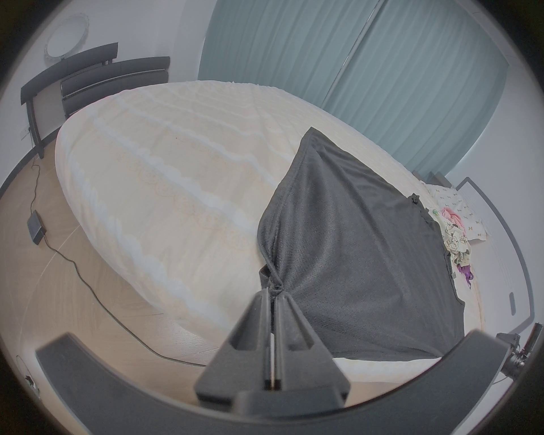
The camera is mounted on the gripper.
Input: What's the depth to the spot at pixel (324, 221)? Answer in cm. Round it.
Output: Its depth is about 16 centimeters.
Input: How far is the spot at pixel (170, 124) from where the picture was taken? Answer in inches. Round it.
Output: Approximately 7 inches.
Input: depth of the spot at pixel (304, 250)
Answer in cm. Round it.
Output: The camera is 13 centimeters from the spot at pixel (304, 250).
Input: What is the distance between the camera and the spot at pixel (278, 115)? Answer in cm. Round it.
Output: About 37 centimeters.
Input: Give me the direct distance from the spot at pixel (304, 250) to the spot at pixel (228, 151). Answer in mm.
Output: I'd say 156 millimeters.
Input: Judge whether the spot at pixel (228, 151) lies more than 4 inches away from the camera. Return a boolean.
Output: True
